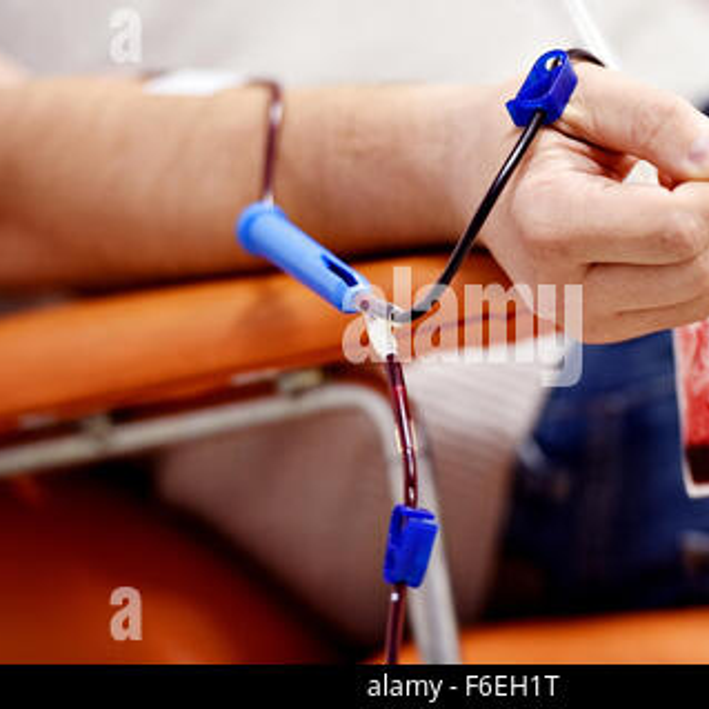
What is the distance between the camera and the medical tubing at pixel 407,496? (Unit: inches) Close to 17 in.
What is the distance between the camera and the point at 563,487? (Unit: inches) Close to 25 in.
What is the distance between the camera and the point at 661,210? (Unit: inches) Close to 16 in.
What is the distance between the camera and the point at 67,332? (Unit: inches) Close to 21 in.
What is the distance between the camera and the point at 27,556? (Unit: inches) Close to 23 in.
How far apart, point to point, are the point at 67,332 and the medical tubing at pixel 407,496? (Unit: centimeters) My estimate is 18 cm.
